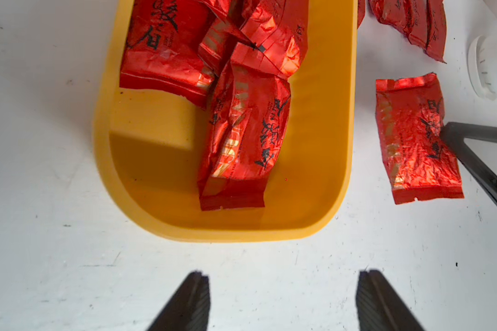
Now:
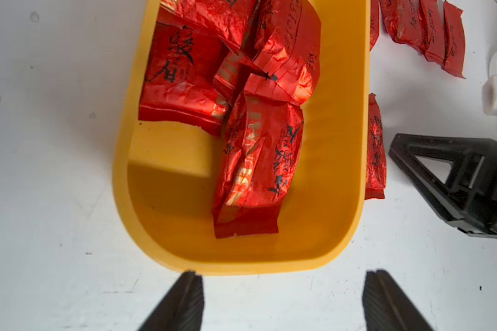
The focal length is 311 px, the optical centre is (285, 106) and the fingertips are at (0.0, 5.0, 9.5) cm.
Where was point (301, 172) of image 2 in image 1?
[287, 147]
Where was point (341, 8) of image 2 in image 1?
out of view
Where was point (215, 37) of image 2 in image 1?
[201, 2]
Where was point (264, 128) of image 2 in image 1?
[251, 99]
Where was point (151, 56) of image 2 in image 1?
[132, 21]
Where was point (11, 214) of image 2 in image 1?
out of view
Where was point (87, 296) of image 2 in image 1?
[66, 269]
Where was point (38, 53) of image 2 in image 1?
[9, 14]
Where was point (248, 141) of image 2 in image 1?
[235, 112]
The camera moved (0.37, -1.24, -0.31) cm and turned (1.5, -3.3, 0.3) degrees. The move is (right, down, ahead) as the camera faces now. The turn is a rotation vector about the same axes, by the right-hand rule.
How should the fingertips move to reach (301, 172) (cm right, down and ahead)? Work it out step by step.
Same point in image 1: (287, 147)
Lens distortion: small, but non-square pixels can throw off triangulation
Depth by eye ≈ 25.9 cm
Right of the camera ≈ 1.3 cm
Down from the camera ≈ 5.1 cm
From the fingertips = (right, down, depth) − fingertips = (1.3, 5.1, 25.9) − (0.0, 5.0, 9.5) = (1.3, 0.1, 16.4) cm
Would the fingertips close on that exact spot? no
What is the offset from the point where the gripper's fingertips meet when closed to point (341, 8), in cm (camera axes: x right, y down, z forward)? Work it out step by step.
Same point in image 1: out of view, so can't triangulate
Depth by eye ≈ 27.0 cm
Right of the camera ≈ 4.8 cm
Down from the camera ≈ -8.0 cm
From the fingertips = (right, down, depth) − fingertips = (4.8, -8.0, 27.0) − (0.0, 5.0, 9.5) = (4.8, -13.0, 17.5) cm
Would the fingertips close on that exact spot? no
